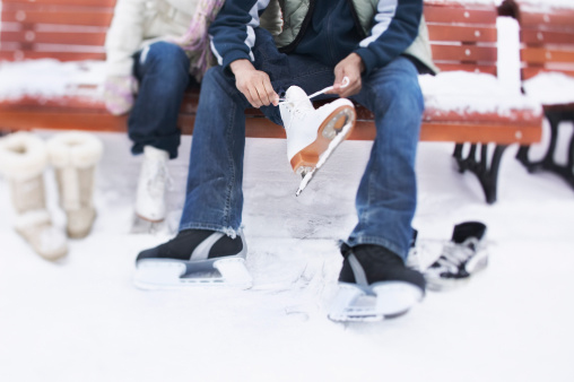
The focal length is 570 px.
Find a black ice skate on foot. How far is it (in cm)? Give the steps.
Location: (194, 262)
Edges: (136, 268), (244, 258)
Span in pixels = sqrt((244 - 136)^2 + (268 - 258)^2) = 108 px
Real span ≈ 27.7 cm
Distance from the camera = focal length * real span / span in pixels = 570 * 27.7 / 108 = 146.2 cm
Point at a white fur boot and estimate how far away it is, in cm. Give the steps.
Location: (76, 178)
Edges: (72, 131), (79, 237)
Span in pixels = sqrt((79 - 72)^2 + (237 - 131)^2) = 106 px
Real span ≈ 31.0 cm
Distance from the camera = focal length * real span / span in pixels = 570 * 31.0 / 106 = 166.7 cm
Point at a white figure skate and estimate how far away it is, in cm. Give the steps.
Location: (313, 130)
Edges: (298, 194), (323, 89)
Span in pixels = sqrt((323 - 298)^2 + (194 - 89)^2) = 108 px
Real span ≈ 26.8 cm
Distance from the camera = focal length * real span / span in pixels = 570 * 26.8 / 108 = 141.4 cm
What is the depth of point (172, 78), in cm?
164.6
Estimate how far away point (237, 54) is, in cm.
153.8
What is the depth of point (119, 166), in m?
1.967
